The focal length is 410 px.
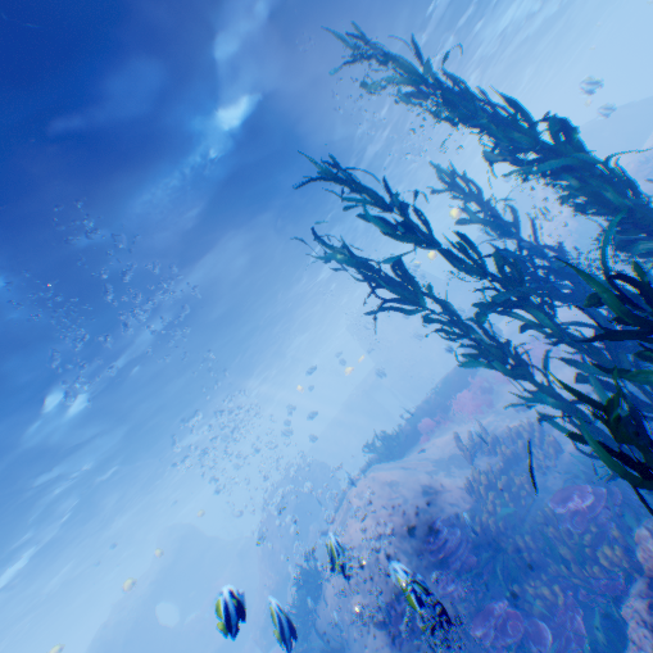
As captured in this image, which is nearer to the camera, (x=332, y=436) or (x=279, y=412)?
(x=332, y=436)

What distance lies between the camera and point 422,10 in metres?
14.1

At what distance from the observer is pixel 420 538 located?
1155 cm

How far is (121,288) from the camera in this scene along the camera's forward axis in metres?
11.6

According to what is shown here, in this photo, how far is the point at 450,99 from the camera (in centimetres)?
555

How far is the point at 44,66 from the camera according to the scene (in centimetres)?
602

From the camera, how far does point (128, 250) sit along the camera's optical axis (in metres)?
10.8

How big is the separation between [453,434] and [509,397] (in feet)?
8.86

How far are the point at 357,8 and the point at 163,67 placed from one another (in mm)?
6649

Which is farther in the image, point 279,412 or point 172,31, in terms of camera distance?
point 279,412

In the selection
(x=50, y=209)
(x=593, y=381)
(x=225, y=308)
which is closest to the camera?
(x=593, y=381)

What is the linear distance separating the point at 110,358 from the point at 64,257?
574 cm

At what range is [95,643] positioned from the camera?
26.9 metres

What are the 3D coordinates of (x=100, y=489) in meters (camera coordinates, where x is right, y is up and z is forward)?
(-12.77, -9.07, 23.15)

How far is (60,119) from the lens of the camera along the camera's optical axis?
6.82 meters

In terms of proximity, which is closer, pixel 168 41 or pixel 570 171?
pixel 570 171

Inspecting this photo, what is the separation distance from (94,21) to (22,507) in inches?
728

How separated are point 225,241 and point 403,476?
995 cm

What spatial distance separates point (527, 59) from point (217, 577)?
4770 cm

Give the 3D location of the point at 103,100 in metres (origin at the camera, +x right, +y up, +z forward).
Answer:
(-4.20, 4.24, 7.18)

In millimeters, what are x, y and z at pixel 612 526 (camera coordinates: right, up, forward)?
(5575, -3877, 8691)

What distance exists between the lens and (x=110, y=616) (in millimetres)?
29132

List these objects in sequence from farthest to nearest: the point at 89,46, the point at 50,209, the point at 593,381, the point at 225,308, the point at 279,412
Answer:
1. the point at 279,412
2. the point at 225,308
3. the point at 50,209
4. the point at 89,46
5. the point at 593,381
